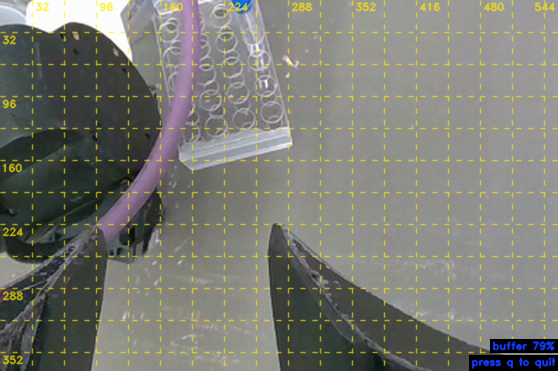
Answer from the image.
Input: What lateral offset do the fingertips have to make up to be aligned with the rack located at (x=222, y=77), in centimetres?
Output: right by 2.0 cm
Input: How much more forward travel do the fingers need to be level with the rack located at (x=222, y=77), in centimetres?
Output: 22.6 cm
